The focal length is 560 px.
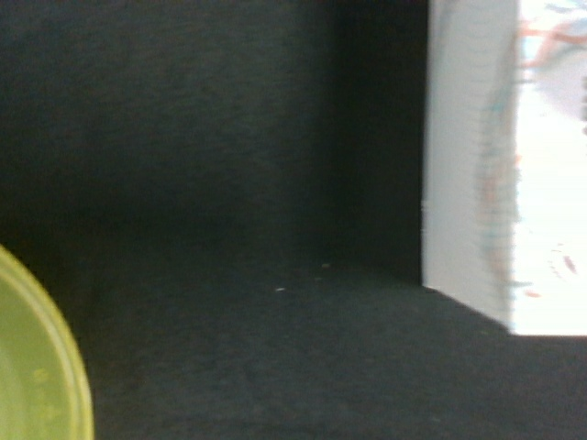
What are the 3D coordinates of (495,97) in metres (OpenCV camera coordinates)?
(0.054, -0.033, 0.152)

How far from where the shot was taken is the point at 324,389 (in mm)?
231

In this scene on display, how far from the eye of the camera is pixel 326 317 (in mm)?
231

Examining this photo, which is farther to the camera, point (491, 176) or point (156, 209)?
point (156, 209)

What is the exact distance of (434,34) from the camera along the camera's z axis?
0.734 feet

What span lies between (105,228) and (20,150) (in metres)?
0.048

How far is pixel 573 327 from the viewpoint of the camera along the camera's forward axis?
0.135 meters

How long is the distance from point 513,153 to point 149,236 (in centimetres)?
15.0

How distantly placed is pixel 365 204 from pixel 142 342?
109mm

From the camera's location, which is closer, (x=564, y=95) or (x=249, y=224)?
(x=564, y=95)

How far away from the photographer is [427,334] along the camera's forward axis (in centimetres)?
23.0

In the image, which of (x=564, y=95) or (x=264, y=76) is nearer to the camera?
(x=564, y=95)

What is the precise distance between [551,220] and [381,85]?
0.113m

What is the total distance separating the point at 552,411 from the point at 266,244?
0.442 feet

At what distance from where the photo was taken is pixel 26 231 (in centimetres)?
23.4

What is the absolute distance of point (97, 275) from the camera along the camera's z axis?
23.4cm

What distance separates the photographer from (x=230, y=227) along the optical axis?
23.2cm

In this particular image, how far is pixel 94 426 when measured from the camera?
23.4 cm

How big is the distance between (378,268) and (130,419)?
0.395ft

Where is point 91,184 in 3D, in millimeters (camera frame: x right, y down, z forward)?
(-85, -15, 234)

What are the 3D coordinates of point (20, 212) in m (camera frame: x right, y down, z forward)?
(-0.114, -0.004, 0.234)
